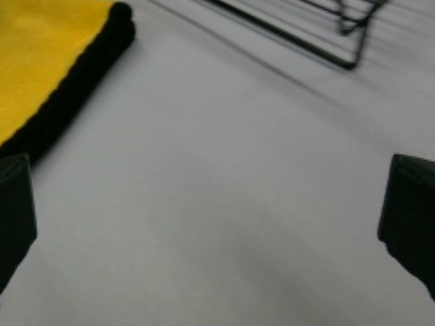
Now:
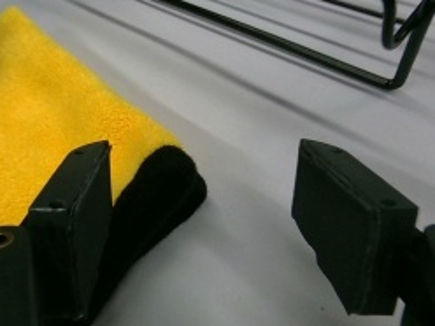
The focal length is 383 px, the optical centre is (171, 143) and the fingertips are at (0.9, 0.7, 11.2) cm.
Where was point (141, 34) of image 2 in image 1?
[183, 17]
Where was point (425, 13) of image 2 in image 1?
[368, 16]
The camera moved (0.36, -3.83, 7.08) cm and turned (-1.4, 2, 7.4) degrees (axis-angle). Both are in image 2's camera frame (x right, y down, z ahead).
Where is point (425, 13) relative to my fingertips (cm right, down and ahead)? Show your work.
Match in image 1: (368, 16)
Lens distortion: small
Without the rotation = (368, 16) rotated by (1.4, -2, -7.4) degrees = (335, -16)
Shift in x = 335 - 425 = -90 px
Pixels from centre = 335 - 171 = 164 px
Depth = (focal length * move right - pixels from centre * move ahead) / shift = (383 * 0.36 - 164 * 7.08) / (-90) = (137.88 - 1161.12) / (-90) = -1023.24 / (-90) = 11.4 cm
Right of the camera = (x - centre x) * depth / focal length = (425 - 171) * 11.4 / 383 = 7.6 cm
Down from the camera = (y - centre y) * depth / focal length = (13 - 143) * 11.4 / 383 = -3.9 cm
Offset = (right, down, depth) - fingertips = (7.6, -3.9, 11.4) - (0.9, 0.7, 11.2) = (6.7, -4.6, 0.2) cm
Between the fingers? no
